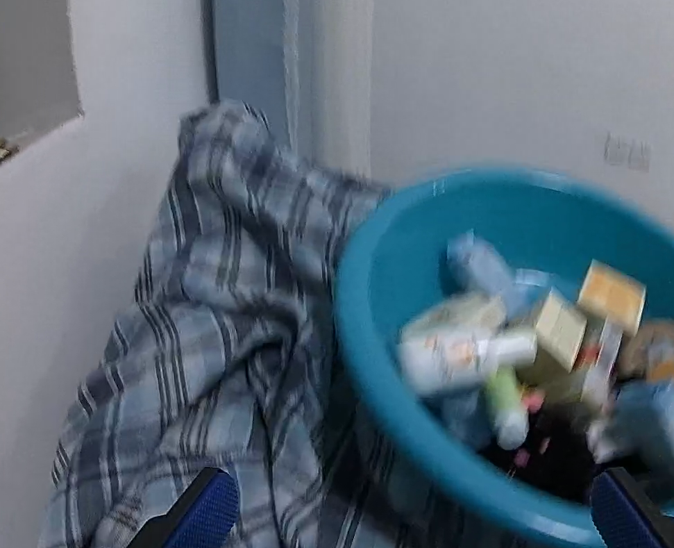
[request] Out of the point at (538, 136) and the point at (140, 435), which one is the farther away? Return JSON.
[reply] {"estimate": "point at (538, 136)"}
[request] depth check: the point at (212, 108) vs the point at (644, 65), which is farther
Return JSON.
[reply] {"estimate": "point at (644, 65)"}
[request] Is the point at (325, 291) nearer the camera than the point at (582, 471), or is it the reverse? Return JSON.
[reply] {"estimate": "point at (582, 471)"}
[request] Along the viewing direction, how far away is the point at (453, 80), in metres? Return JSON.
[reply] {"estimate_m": 1.137}
